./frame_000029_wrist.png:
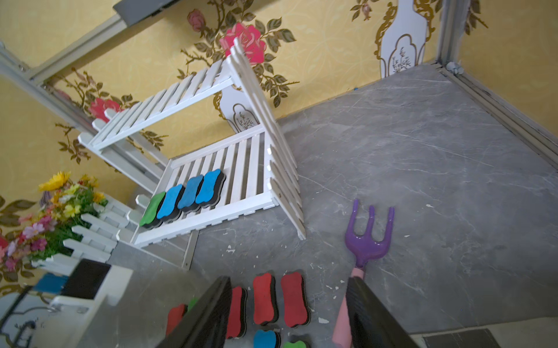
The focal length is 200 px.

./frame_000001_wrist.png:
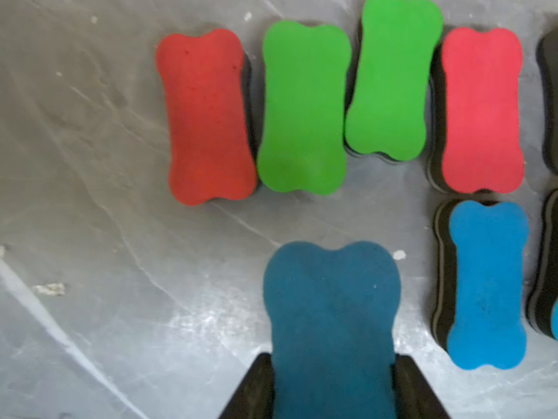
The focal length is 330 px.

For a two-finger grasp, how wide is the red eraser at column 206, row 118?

About 1.3 inches across.

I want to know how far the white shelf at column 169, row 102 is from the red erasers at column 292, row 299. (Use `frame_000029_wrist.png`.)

Estimated: 13.7 inches.

